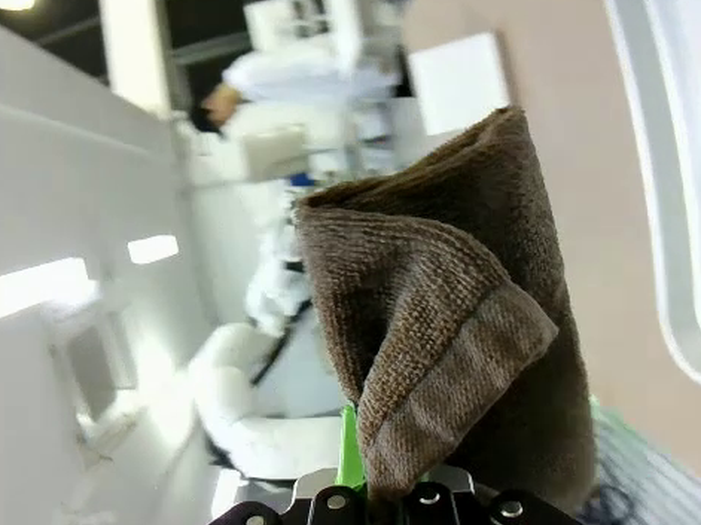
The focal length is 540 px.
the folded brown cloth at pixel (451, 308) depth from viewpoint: 0.108m
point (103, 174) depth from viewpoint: 3.885m
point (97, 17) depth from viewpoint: 4.952m
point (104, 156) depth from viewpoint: 3.976m
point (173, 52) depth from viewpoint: 5.528m
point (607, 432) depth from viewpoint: 0.798m
